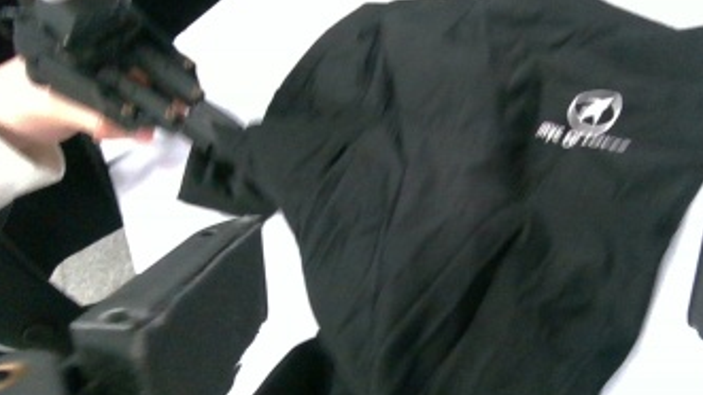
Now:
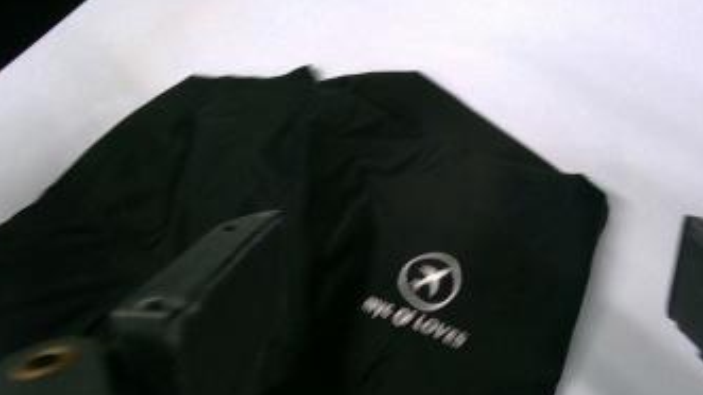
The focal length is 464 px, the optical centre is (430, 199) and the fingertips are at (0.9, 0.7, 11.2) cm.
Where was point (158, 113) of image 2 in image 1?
[344, 31]
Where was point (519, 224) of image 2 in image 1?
[667, 66]
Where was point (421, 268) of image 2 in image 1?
[587, 99]
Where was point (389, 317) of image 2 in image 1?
[559, 141]
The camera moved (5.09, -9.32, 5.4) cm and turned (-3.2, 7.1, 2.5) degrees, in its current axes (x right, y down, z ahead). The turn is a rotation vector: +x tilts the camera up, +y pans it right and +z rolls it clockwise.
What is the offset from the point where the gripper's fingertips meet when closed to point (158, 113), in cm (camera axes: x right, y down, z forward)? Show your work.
Same point in image 1: (344, 31)
Lens distortion: small
With the camera's turn undone = (344, 31) rotated by (3.2, -7.1, -2.5) degrees = (272, 0)
Shift in x = 272 − 158 = 114 px
Pixels from centre = 272 − 430 = -158 px
Depth = (focal length × move right − pixels from centre × move ahead) ÷ shift = (464 × 5.09 − (-158) × 5.4) ÷ 114 = (2361.76 − (-853.2)) ÷ 114 = 3214.96 ÷ 114 = 28.2 cm
Right of the camera ≈ -16.7 cm
Down from the camera ≈ -5.3 cm
From the fingertips = (right, down, depth) − fingertips = (-16.7, -5.3, 28.2) − (0.9, 0.7, 11.2) = (-17.6, -6.0, 17.0) cm
If I closed now, would that point be between the fingertips? no
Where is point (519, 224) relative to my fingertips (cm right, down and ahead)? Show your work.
Same point in image 1: (667, 66)
Lens distortion: small
With the camera's turn undone = (667, 66) rotated by (3.2, -7.1, -2.5) degrees = (596, 37)
Shift in y = 37 − 224 = -187 px
Pixels from centre = 37 − 199 = -162 px
Depth = (focal length × move down − pixels from centre × move ahead) ÷ shift = (464 × (-9.32) − (-162) × 5.4) ÷ (-187) = (-4324.48 − (-874.8)) ÷ (-187) = -3449.68 ÷ (-187) = 18.4 cm
Right of the camera = (x − centre x) × depth ÷ focal length = (519 − 430) × 18.4 ÷ 464 = 3.5 cm
Down from the camera = (y − centre y) × depth ÷ focal length = (224 − 199) × 18.4 ÷ 464 = 1.0 cm
From the fingertips = (right, down, depth) − fingertips = (3.5, 1.0, 18.4) − (0.9, 0.7, 11.2) = (2.6, 0.3, 7.2) cm
If I closed now, would that point be between the fingertips? no
